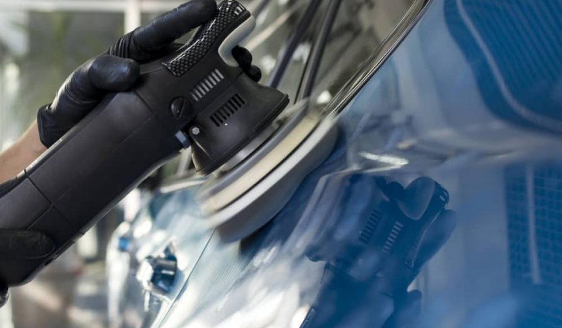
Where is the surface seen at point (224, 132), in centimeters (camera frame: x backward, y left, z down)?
(-83, 6, -3)

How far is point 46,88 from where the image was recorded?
578 cm

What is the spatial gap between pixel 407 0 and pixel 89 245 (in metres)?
5.46

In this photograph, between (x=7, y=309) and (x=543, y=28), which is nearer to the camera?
(x=543, y=28)

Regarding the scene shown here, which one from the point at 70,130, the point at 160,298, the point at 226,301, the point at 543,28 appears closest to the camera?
the point at 543,28

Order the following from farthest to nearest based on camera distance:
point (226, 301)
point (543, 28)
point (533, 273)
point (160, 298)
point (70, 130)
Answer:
point (160, 298)
point (70, 130)
point (226, 301)
point (543, 28)
point (533, 273)

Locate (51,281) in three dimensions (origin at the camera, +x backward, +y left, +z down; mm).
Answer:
(-5948, 1821, 930)

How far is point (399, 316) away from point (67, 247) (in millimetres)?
541

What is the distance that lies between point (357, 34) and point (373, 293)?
1.81 feet

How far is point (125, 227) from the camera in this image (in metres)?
2.63

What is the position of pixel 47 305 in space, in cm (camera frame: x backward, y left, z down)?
(-591, 184, 112)

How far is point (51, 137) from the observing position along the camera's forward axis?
3.30 feet

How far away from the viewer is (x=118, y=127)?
0.85 meters

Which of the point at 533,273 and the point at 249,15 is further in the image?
the point at 249,15

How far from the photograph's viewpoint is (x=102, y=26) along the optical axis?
231 inches

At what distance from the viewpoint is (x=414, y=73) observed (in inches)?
25.5

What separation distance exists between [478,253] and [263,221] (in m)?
0.28

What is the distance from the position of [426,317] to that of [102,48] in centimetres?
560

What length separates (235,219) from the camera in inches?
30.6

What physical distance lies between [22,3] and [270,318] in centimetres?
565

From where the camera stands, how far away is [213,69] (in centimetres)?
84

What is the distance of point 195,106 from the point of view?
2.74 ft

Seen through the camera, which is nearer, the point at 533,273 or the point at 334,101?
the point at 533,273
